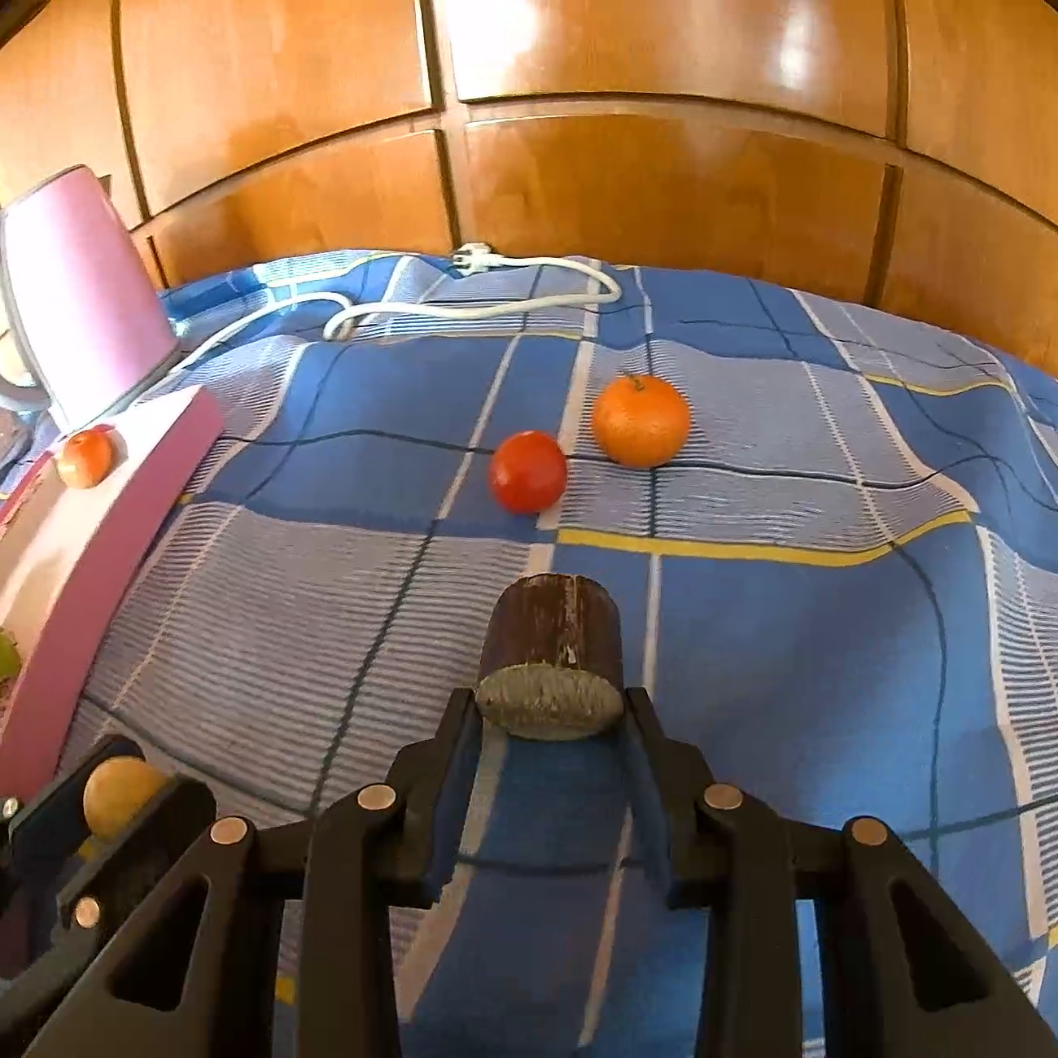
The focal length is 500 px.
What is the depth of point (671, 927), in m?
0.086
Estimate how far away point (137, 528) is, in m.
0.168
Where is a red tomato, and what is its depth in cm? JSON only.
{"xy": [528, 468], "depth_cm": 17.1}
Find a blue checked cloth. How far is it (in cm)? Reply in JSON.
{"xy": [904, 589], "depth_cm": 13.9}
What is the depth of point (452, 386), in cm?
24.1
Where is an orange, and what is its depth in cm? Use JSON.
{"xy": [641, 413], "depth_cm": 18.0}
